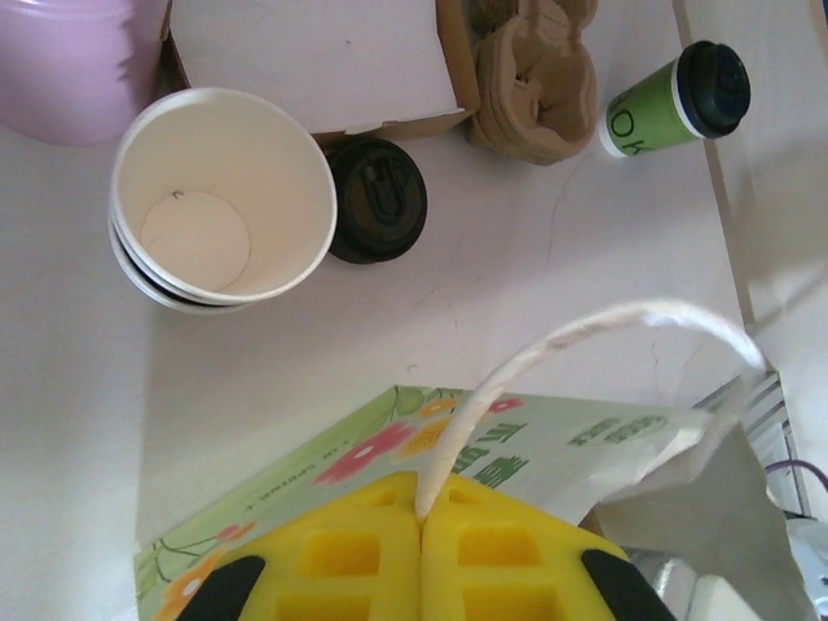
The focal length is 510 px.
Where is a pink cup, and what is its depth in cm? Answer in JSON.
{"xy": [79, 64], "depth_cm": 22.5}
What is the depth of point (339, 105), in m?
0.364
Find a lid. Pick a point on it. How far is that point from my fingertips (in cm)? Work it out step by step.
Where the fingertips would meet: at (423, 499), depth: about 9.4 cm
Lid: at (381, 186), depth: about 35.9 cm
Ahead = object depth - fingertip depth = 35.9 - 9.4 = 26.5 cm
Right of the fingertips: about -2.5 cm
Down from the fingertips: about -12.1 cm
Straight-line distance = sqrt(ahead^2 + right^2 + down^2) = sqrt(26.5^2 + (-2.5)^2 + (-12.1)^2) = 29.2 cm
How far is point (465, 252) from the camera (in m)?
0.448
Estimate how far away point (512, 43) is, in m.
0.401
